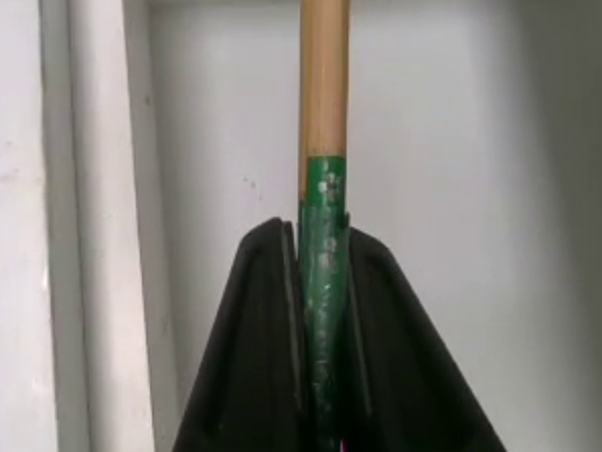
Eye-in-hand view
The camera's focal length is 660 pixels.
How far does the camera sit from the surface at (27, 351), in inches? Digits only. 6.1
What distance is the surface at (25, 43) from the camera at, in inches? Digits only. 7.1
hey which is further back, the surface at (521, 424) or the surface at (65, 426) surface at (521, 424)
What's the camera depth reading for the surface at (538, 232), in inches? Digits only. 14.1
